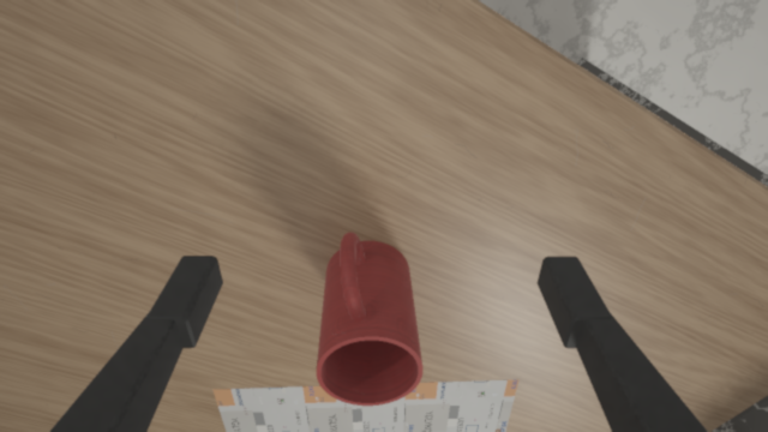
Does the end effector have to travel left to line up with the spot at pixel (629, 150)? Reply YES or NO.
Answer: NO
how far do I still have to push forward to be even with the mug seen at (377, 319)
[centimeters]
Answer: 11 centimeters
The gripper needs to line up with the spot at pixel (760, 198); what side-to-side move does that take, in centimeters?
Answer: Right by 28 centimeters
How much lateral travel brings the tool tip in line with the spot at pixel (268, 268), in centimeters?
Answer: Left by 9 centimeters
Looking down the gripper's axis, how far ahead of the tips is the spot at pixel (629, 150), in centimeters?
Answer: 20 centimeters
